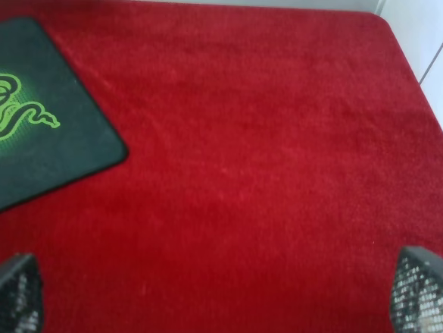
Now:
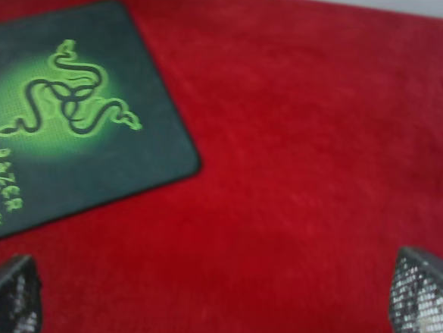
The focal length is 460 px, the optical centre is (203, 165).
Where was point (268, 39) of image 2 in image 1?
[182, 39]
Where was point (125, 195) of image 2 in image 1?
[48, 188]
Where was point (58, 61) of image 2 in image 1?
out of view
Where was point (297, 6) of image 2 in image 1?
[206, 10]
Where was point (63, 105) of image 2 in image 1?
out of view
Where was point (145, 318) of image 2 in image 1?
[79, 305]
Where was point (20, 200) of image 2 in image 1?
out of view
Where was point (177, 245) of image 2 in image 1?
[109, 229]
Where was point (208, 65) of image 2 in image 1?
[126, 65]
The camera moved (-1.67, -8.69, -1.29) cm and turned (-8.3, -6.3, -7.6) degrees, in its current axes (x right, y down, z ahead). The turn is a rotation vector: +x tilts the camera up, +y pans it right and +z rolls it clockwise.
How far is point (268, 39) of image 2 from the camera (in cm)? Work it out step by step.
In image 1: (182, 39)
Lens distortion: small
With the camera's turn undone = (182, 39) rotated by (8.3, 6.3, 7.6) degrees = (255, -35)
Shift in y = -35 - 39 = -74 px
Pixels from centre = -35 - 165 = -200 px
Depth = (focal length * move down - pixels from centre * move ahead) / shift = (460 * (-8.69) - (-200) * (-1.29)) / (-74) = (-3997.4 - 258) / (-74) = -4255.4 / (-74) = 57.5 cm
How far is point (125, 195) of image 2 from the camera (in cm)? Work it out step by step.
In image 1: (48, 188)
Lens distortion: small
With the camera's turn undone = (48, 188) rotated by (8.3, 6.3, 7.6) degrees = (104, 105)
Shift in y = 105 - 195 = -90 px
Pixels from centre = 105 - 165 = -60 px
Depth = (focal length * move down - pixels from centre * move ahead) / shift = (460 * (-8.69) - (-60) * (-1.29)) / (-90) = (-3997.4 - 77.4) / (-90) = -4074.8 / (-90) = 45.3 cm
